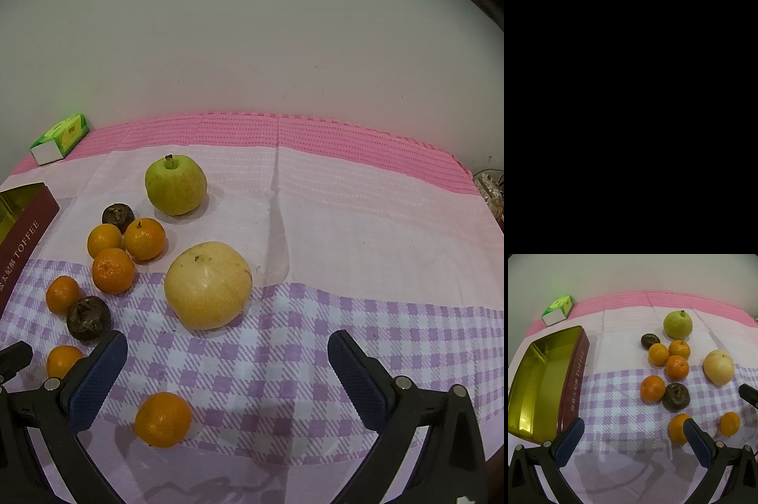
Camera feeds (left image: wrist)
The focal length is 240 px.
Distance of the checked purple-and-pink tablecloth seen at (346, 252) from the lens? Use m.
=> Approximately 0.229 meters.
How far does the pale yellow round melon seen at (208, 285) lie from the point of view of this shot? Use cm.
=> Approximately 15.2 centimeters.
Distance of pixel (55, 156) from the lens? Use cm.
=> Approximately 36.2 centimeters.
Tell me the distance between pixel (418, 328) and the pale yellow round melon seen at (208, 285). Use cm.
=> Approximately 19.8 centimeters.
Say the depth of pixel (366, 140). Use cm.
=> Approximately 38.9 centimeters.
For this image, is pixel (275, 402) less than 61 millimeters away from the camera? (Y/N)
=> N.
